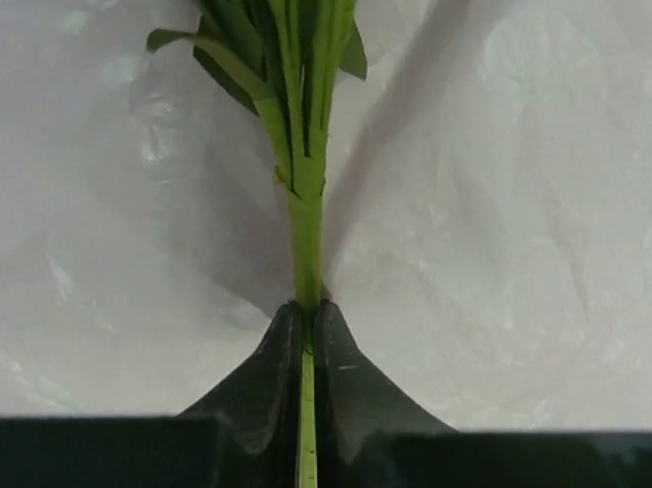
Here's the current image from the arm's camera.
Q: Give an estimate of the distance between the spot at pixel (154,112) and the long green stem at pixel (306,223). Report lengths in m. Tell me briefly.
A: Approximately 0.039 m.
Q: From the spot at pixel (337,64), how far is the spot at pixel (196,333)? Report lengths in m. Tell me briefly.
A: 0.078 m or so.
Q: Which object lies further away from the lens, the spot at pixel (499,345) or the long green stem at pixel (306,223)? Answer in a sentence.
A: The spot at pixel (499,345) is deeper.
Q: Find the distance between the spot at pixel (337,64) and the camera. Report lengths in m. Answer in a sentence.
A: Its depth is about 0.113 m.
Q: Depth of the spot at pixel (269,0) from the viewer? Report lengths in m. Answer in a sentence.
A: I'd estimate 0.105 m.
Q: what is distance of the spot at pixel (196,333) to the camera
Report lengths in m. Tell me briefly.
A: 0.150 m.
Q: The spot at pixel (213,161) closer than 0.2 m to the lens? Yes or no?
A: Yes.
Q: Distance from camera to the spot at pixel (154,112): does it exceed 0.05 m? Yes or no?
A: Yes.
